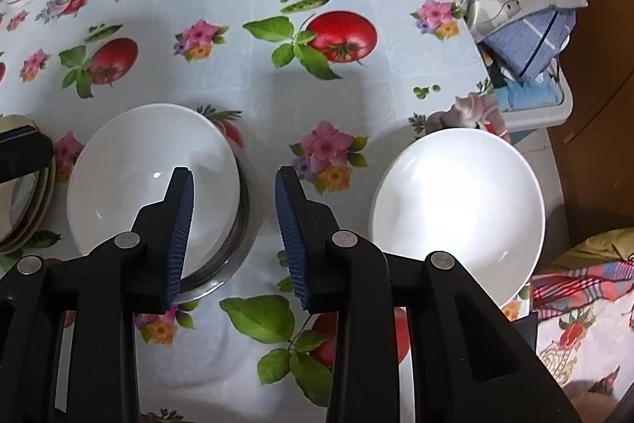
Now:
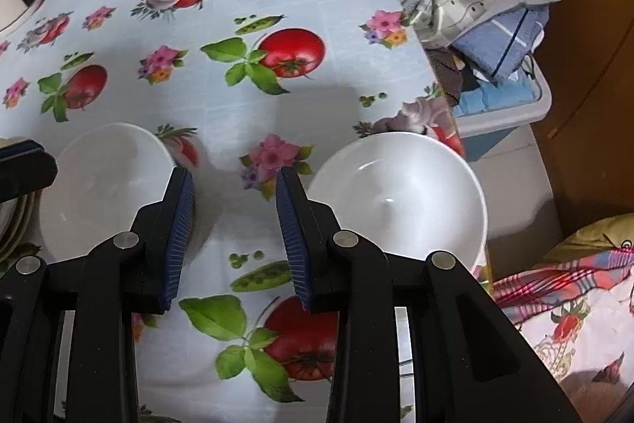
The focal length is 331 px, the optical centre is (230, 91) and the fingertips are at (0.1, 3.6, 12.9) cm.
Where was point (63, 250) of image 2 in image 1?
[87, 239]
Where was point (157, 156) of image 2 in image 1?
[210, 143]
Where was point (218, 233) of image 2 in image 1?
[267, 227]
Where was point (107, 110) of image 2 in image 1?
[139, 87]
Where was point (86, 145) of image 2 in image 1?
[123, 127]
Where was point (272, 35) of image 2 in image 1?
[321, 16]
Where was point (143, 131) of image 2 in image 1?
[191, 112]
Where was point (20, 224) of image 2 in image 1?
[38, 210]
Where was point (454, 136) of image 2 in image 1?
[505, 136]
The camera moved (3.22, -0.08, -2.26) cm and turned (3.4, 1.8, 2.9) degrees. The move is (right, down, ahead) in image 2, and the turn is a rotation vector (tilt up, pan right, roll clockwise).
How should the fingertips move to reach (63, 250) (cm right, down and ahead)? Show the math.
Same point in image 1: (87, 239)
Lens distortion: too large to triangulate
Estimated depth ≈ 18.5 cm
Right of the camera ≈ -11.4 cm
Down from the camera ≈ 10.8 cm
Offset = (right, down, depth) − fingertips = (-11.4, 10.8, 18.5) − (0.1, 3.6, 12.9) = (-11.5, 7.2, 5.6) cm
Between the fingers? no
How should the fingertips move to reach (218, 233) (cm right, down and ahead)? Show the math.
Same point in image 1: (267, 227)
Lens distortion: too large to triangulate
Estimated depth ≈ 23.4 cm
Right of the camera ≈ -0.9 cm
Down from the camera ≈ 10.8 cm
Offset = (right, down, depth) − fingertips = (-0.9, 10.8, 23.4) − (0.1, 3.6, 12.9) = (-1.0, 7.2, 10.5) cm
Between the fingers? no
